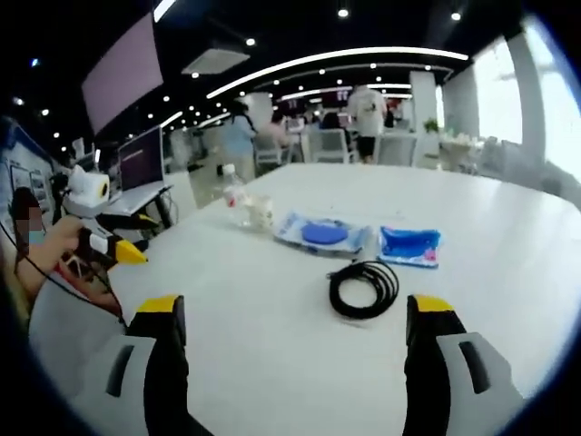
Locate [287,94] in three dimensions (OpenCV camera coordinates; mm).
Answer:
(-212, -3595, 5004)

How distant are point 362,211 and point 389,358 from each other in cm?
41.0

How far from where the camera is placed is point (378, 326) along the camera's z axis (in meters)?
0.212

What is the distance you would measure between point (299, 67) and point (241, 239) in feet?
17.698

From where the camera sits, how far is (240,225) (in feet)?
1.782

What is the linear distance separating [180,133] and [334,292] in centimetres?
546.5

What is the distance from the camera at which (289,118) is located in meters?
3.331

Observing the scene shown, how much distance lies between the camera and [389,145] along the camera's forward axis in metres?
1.409

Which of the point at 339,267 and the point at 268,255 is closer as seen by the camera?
the point at 339,267

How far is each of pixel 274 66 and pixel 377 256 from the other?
4.518 m

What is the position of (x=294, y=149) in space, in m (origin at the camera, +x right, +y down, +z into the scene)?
(0.004, -1.216, 3.469)

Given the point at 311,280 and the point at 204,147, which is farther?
the point at 204,147

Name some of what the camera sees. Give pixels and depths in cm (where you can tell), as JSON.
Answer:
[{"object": "blue disc", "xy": [325, 234], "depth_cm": 42.2}, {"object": "cable coil", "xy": [362, 289]}, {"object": "blue pouch", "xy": [409, 245], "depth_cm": 32.6}]

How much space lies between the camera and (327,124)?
234.6cm

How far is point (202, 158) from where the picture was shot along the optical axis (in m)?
4.724

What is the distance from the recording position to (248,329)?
0.240 m

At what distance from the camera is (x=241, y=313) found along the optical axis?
267 millimetres

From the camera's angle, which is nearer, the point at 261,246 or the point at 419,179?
the point at 261,246
